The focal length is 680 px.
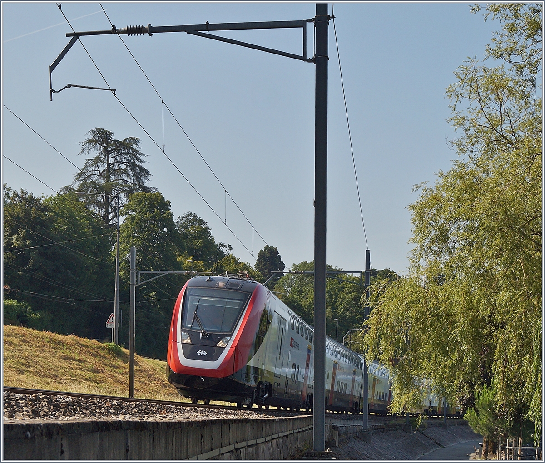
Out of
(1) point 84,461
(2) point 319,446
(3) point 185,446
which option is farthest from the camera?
(2) point 319,446

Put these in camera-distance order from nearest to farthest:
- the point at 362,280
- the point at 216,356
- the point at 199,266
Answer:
the point at 216,356, the point at 362,280, the point at 199,266

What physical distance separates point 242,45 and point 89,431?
7.15m

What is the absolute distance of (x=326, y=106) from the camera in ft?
36.7

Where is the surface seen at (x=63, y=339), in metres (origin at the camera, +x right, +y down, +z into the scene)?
(-12.15, 6.28, 39.56)

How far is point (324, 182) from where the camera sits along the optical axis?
11.1 metres

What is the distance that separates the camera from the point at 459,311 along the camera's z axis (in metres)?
15.0

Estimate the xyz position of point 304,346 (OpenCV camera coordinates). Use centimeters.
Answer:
(126, 459, 2709)

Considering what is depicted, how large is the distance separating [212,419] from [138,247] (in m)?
62.5

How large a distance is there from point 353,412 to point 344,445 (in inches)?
774

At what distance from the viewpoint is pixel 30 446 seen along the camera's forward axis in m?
4.68

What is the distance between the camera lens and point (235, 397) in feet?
59.5

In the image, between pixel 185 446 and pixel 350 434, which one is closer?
pixel 185 446

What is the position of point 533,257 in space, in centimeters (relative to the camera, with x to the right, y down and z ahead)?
(513, 51, 1335)

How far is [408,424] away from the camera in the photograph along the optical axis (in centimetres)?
4822

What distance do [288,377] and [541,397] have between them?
11.6 meters

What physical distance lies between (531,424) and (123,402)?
14130 millimetres

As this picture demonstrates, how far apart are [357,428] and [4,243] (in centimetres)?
4079

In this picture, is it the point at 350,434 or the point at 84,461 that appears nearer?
the point at 84,461

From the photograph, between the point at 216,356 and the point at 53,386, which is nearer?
the point at 216,356

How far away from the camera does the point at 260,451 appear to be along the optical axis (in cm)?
1162

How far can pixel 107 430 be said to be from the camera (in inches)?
221

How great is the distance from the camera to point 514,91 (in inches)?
645
